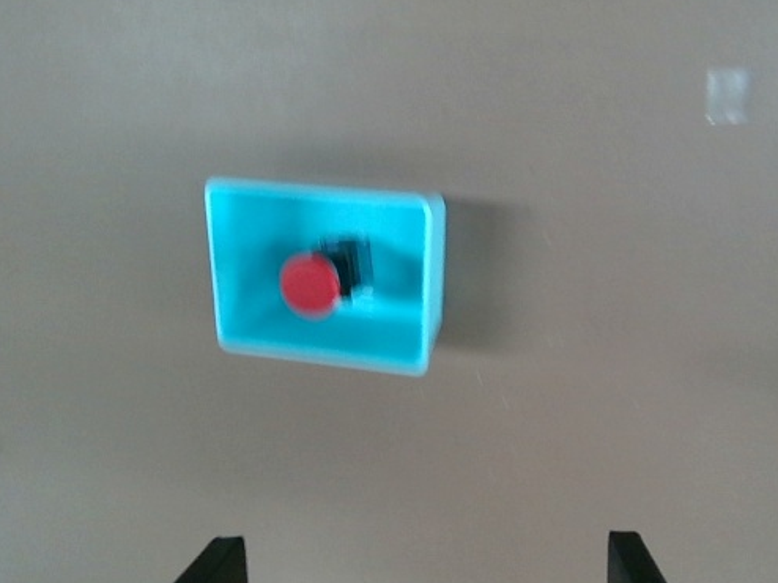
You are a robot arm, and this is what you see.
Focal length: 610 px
To retreat from the blue bin @ column 263, row 222, should a gripper at the image's centre head right or left in the picture? Return JSON. -> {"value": "right"}
Which side of the red button @ column 309, row 279 do I put my fingers on to slide it farther from the gripper, right or left, in the camera view? Return JSON. -> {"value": "right"}
Taking min over x of the image's centre point and the blue bin @ column 263, row 222, which would be picked, the centre or the object? Return JSON. -> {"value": "the object"}
